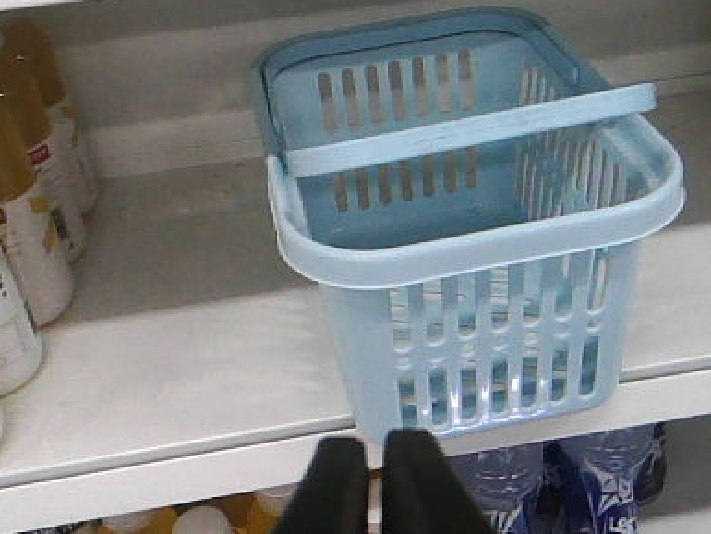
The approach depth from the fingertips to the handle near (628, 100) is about 11.9 inches.
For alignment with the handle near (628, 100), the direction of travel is right.
